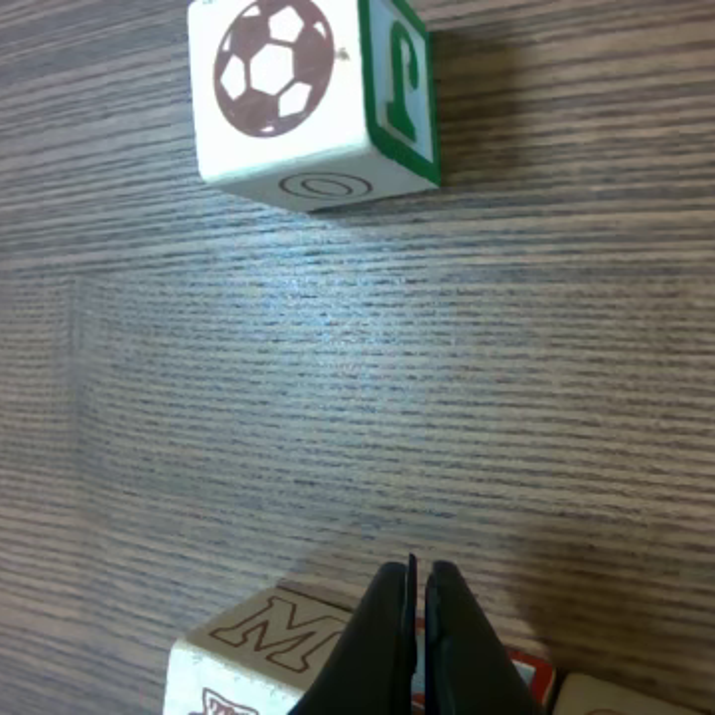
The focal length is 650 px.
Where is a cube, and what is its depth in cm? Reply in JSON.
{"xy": [312, 68], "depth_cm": 9.3}
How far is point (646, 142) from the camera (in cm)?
10.4
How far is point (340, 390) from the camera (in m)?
0.13
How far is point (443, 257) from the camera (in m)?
0.12
